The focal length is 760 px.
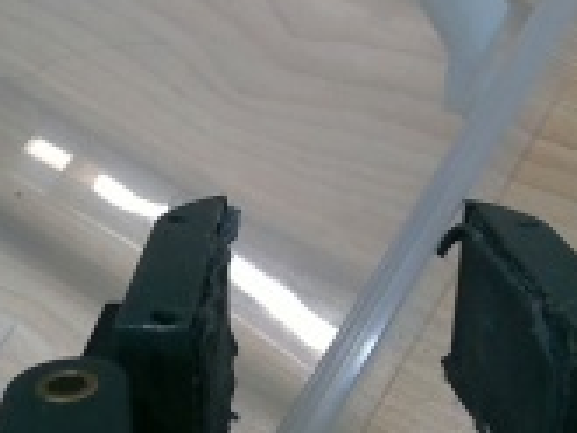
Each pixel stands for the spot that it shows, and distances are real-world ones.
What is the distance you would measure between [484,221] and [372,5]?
0.151 m

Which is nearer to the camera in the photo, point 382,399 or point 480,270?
point 480,270

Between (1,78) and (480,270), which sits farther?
(1,78)

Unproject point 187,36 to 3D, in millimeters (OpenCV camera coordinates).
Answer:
(-32, -57, 238)

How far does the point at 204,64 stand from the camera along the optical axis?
9.15 inches

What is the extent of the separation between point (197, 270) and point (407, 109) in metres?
0.144

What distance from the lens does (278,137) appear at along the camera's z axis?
218 millimetres

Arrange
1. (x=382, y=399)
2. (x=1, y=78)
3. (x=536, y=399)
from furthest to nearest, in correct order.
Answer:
(x=1, y=78), (x=382, y=399), (x=536, y=399)

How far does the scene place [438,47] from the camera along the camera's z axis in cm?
22.5

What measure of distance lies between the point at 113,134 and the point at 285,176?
5.4cm

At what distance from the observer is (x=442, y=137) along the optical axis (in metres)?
0.212

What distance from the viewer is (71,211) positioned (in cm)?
21.7

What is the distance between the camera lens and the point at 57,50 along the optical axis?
0.792 feet

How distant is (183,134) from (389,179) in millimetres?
62

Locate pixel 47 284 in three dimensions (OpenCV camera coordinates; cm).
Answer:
(-6.6, 1.9, 20.8)

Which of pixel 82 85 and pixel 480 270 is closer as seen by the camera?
pixel 480 270

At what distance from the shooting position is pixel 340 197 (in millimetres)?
209

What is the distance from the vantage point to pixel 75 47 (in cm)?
24.1

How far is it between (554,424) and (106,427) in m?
0.044

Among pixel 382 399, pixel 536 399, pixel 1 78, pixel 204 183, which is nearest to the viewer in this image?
pixel 536 399

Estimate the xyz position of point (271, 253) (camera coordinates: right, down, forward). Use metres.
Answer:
(-0.005, 0.010, 0.204)

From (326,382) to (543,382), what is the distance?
112mm

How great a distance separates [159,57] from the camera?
23.6 centimetres
